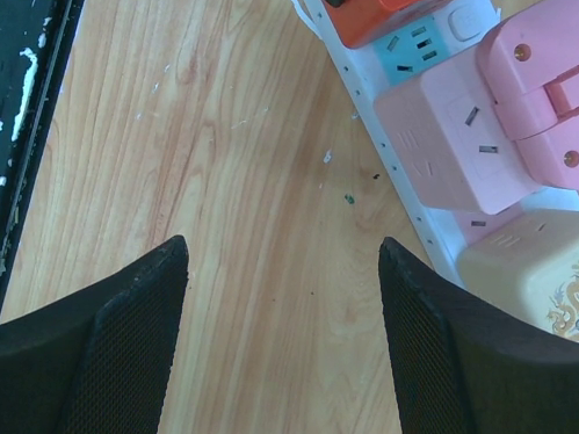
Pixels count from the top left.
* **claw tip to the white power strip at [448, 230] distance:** 111 mm
